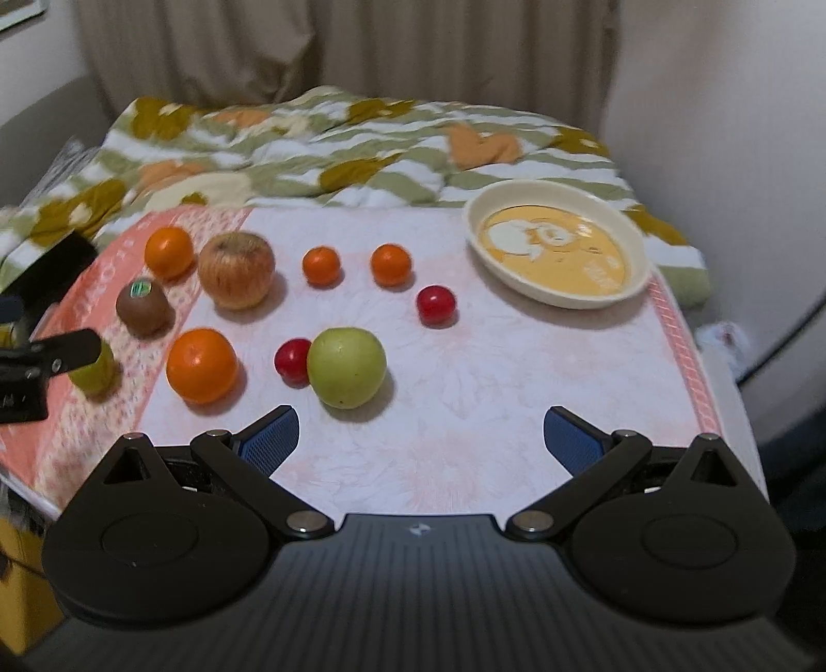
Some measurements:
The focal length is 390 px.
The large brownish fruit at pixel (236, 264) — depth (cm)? It's 28 cm away.
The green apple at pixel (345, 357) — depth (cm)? It's 24 cm away.
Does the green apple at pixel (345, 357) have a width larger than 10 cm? no
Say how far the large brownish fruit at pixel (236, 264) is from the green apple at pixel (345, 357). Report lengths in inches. Approximately 5 in.
